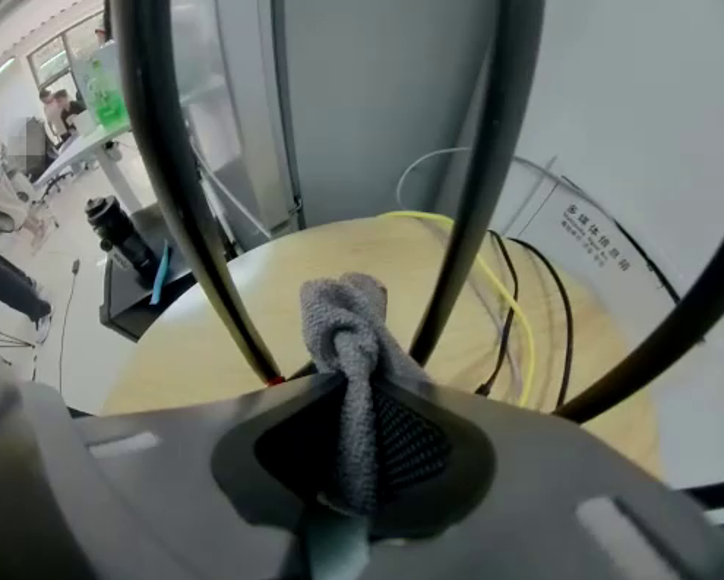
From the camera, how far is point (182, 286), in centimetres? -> 44.7
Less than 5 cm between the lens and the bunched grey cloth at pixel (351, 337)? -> No
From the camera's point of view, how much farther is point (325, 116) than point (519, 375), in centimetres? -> 4.7
